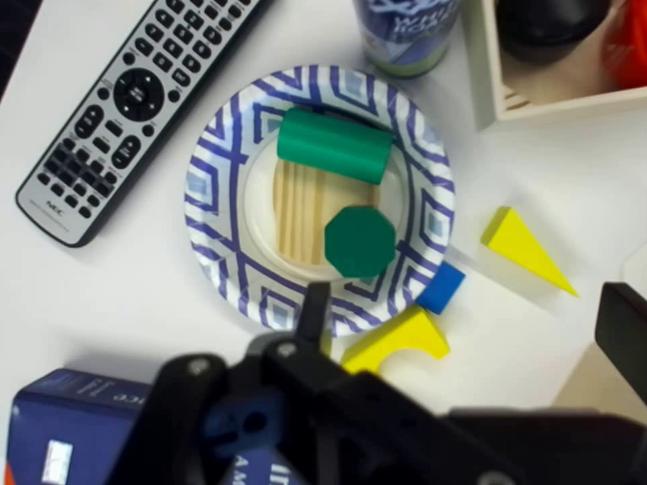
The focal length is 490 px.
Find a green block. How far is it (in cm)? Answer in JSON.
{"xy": [328, 143], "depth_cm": 27.4}
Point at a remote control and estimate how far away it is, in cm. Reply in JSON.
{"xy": [112, 135], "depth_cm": 29.0}
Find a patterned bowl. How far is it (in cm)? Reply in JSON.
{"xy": [256, 281], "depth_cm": 29.4}
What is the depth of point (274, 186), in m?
0.30
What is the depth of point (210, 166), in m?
0.28
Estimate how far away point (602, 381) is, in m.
0.31
